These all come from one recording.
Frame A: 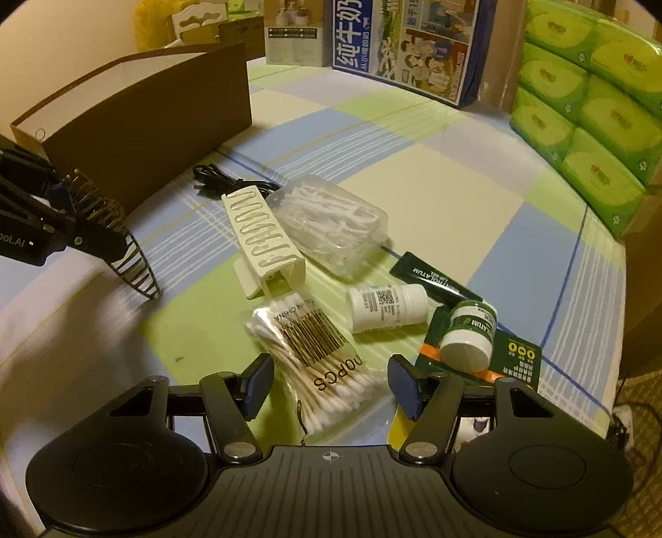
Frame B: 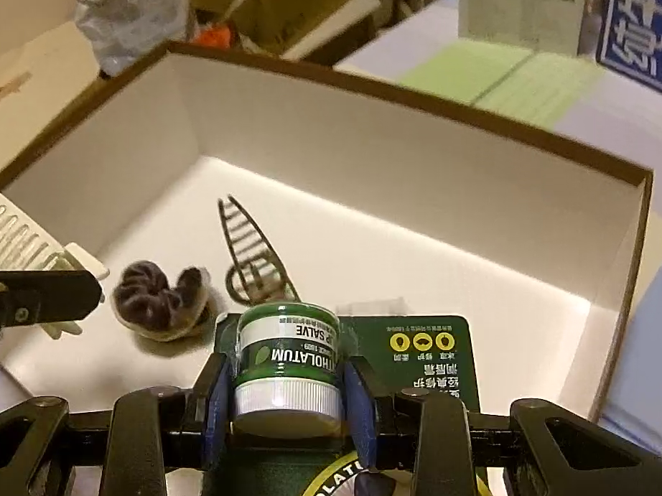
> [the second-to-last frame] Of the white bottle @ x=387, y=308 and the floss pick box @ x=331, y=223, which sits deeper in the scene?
The floss pick box.
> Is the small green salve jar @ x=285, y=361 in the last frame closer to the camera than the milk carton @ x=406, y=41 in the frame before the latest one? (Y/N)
Y.
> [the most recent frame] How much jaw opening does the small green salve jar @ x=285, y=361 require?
2.6 centimetres.
